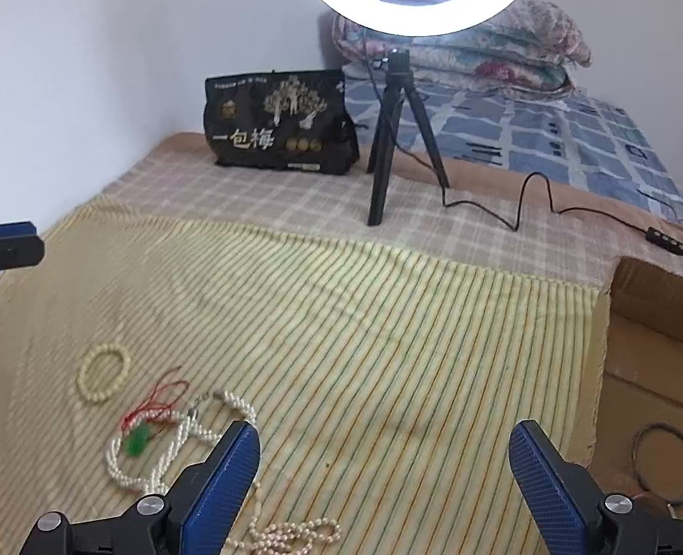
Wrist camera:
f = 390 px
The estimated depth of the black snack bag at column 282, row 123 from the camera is 52.0 cm.
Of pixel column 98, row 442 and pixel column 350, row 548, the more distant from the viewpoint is pixel column 98, row 442.
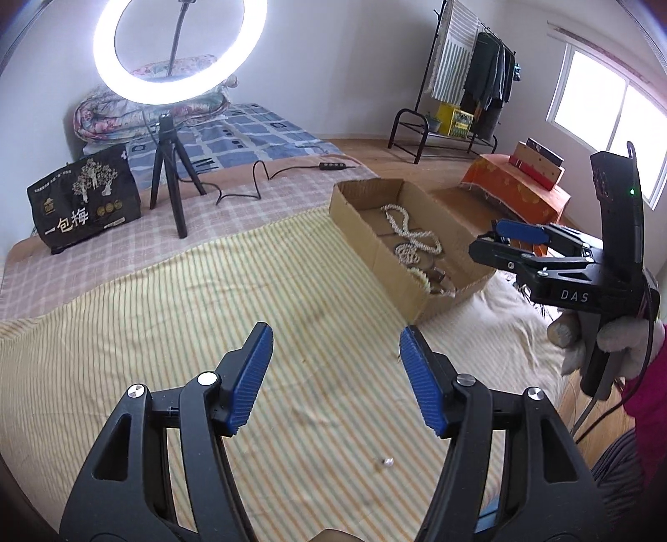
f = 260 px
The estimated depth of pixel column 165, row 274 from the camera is 29.8 cm.
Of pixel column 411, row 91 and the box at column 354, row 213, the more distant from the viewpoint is pixel column 411, row 91.
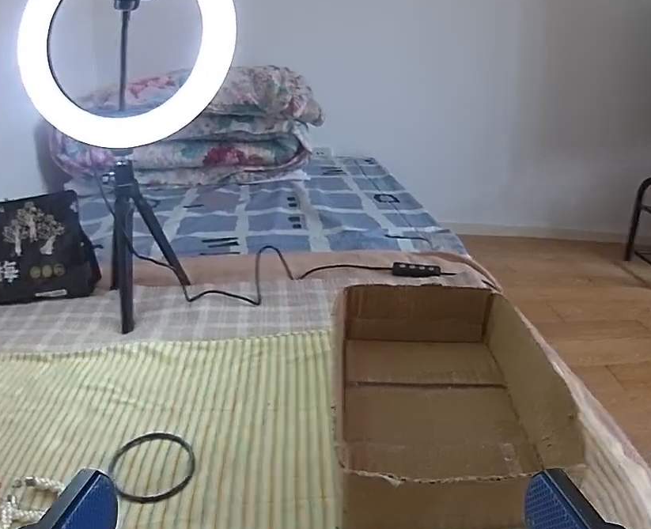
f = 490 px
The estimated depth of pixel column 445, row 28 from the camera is 164.0 cm.
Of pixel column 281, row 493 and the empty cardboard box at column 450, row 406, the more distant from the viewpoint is the empty cardboard box at column 450, row 406.
